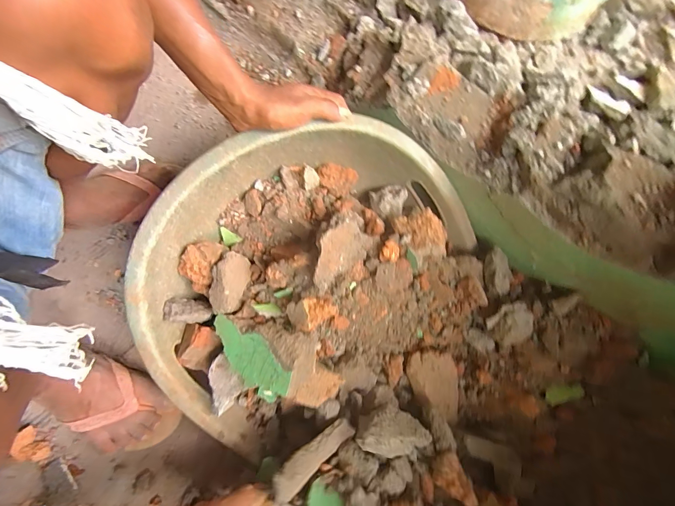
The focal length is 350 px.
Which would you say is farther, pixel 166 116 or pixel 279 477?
pixel 166 116

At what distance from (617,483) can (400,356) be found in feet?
0.880

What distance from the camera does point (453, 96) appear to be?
47.7cm

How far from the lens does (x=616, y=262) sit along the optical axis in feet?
1.211

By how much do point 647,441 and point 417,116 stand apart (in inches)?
18.28

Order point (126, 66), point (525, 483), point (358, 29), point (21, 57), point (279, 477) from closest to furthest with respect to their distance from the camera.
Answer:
point (21, 57) < point (126, 66) < point (279, 477) < point (525, 483) < point (358, 29)

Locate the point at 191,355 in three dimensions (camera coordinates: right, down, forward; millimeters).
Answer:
(-179, 126, 433)

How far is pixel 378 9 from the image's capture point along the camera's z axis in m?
0.589

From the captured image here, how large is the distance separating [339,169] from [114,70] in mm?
297

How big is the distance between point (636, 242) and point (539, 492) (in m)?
0.319

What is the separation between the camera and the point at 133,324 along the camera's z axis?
1.303 ft

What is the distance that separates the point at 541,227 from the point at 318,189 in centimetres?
28.9

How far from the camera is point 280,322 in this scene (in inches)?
17.15

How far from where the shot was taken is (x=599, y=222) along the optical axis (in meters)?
0.369

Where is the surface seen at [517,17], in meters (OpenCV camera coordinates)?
(0.297, -0.388, 0.581)

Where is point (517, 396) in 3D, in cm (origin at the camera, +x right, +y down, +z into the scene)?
(22.4, 17.8, 43.8)

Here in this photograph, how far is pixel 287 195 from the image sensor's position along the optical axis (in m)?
0.487

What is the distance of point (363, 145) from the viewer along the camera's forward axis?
45.2cm

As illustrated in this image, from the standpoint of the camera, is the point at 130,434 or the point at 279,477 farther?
the point at 130,434

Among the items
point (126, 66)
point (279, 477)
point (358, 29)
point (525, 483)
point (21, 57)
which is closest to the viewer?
point (21, 57)

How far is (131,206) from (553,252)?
0.577 m

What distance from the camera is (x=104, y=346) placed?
19.92 inches

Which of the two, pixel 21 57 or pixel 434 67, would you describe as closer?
pixel 21 57
